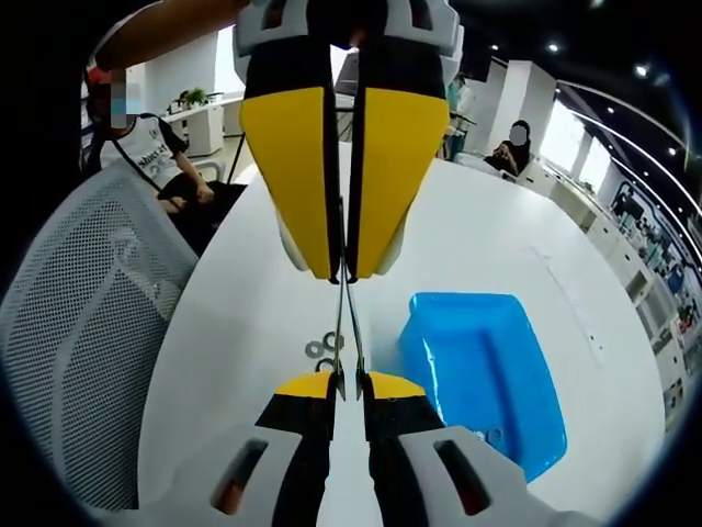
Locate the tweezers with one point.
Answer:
[355,327]

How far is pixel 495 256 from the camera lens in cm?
32.7

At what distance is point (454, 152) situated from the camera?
2185mm

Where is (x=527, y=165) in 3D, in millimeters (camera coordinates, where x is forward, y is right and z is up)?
(1698, 1761, 1050)

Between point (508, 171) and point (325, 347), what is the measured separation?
2.476 meters

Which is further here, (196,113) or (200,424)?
(196,113)

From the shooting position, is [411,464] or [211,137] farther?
[211,137]

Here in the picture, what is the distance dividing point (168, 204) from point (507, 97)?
15.993ft

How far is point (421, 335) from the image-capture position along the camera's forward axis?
0.502ft

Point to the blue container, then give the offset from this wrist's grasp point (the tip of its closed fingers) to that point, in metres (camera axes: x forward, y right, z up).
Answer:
[483,318], offset (0.078, 0.126, 0.011)

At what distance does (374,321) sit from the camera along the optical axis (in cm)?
21.5

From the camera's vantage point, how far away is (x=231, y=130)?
313.9cm

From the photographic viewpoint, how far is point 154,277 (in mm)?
185

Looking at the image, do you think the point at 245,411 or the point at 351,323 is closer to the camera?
the point at 245,411

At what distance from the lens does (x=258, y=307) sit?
8.11 inches

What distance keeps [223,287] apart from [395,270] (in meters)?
0.193

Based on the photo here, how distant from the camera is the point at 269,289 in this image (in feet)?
0.736

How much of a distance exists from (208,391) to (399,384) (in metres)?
0.152

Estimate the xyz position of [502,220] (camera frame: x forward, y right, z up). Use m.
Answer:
(0.437, 0.335, 0.109)
